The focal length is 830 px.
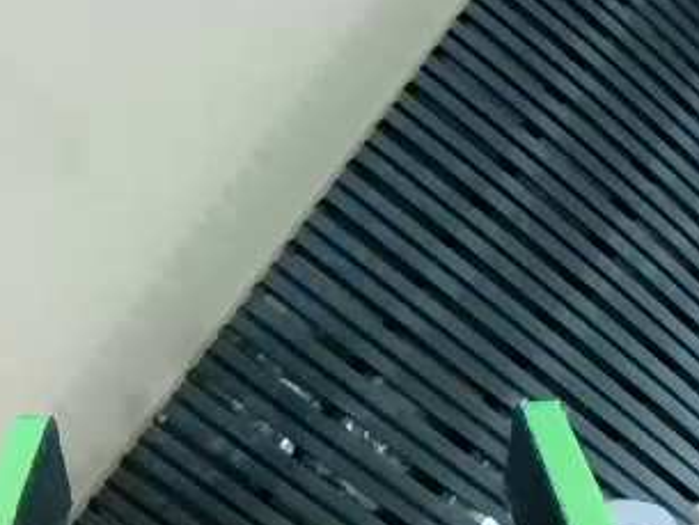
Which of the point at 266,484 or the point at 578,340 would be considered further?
the point at 578,340

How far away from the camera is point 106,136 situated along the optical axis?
0.249 metres

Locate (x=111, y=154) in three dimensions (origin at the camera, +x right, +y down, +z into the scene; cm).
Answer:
(-7.4, -3.3, 24.9)

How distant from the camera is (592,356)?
0.263 metres

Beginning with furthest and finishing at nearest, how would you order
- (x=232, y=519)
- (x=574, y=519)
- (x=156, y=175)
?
(x=156, y=175), (x=232, y=519), (x=574, y=519)

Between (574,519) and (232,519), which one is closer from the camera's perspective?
(574,519)

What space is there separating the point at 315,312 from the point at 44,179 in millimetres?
94

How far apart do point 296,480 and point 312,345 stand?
0.131ft

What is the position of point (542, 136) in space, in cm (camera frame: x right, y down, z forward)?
(6.3, -4.0, 26.2)

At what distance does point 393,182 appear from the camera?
0.816 ft

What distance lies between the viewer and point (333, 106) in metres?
0.268

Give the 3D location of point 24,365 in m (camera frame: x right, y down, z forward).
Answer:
(-0.099, 0.033, 0.238)

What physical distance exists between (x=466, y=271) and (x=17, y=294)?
0.453 feet

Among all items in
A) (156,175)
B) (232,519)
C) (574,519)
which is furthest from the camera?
(156,175)

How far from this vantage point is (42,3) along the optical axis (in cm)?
24.7

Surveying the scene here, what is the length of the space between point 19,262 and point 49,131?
4.2 centimetres

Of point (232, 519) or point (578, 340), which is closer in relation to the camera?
point (232, 519)

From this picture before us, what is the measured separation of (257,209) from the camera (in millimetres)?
259

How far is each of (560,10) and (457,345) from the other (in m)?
0.118

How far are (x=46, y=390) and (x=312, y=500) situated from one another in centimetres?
8.7

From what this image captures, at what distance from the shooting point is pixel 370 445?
0.792 feet

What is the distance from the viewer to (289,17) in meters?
0.266

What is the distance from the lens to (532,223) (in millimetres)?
259
